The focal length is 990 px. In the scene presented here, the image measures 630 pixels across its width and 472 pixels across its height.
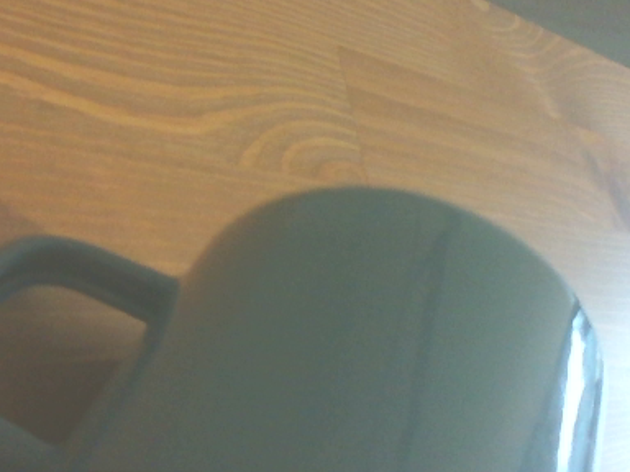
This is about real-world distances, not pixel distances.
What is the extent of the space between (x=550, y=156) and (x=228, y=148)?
0.586 feet

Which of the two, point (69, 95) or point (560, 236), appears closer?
point (69, 95)

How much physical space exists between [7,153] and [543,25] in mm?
929

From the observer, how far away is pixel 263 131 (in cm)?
25.2

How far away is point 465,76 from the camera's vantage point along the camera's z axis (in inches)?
13.67

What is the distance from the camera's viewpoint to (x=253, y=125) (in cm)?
25.0

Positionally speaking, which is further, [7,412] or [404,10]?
[404,10]

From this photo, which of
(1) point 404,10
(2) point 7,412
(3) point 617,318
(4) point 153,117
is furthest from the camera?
(3) point 617,318

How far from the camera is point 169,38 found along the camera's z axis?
23.7cm

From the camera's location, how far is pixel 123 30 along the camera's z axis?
226mm

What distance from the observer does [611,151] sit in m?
0.43

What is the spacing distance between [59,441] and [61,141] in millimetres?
61

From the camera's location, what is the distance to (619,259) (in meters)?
0.40

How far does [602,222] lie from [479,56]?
8.8 cm

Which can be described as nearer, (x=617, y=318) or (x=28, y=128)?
(x=28, y=128)

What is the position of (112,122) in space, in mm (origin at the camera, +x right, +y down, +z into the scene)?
(-43, -24, 214)

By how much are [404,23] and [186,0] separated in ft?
0.33

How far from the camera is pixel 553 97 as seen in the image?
399 mm

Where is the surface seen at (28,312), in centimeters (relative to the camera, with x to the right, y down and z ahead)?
(-5.3, 1.4, 18.3)

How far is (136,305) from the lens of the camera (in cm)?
17.7

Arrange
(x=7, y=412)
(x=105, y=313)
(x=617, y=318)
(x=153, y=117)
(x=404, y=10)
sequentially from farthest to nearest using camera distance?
1. (x=617, y=318)
2. (x=404, y=10)
3. (x=153, y=117)
4. (x=105, y=313)
5. (x=7, y=412)

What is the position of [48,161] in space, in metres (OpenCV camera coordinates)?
(-0.053, -0.015, 0.198)

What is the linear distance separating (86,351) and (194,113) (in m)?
0.07
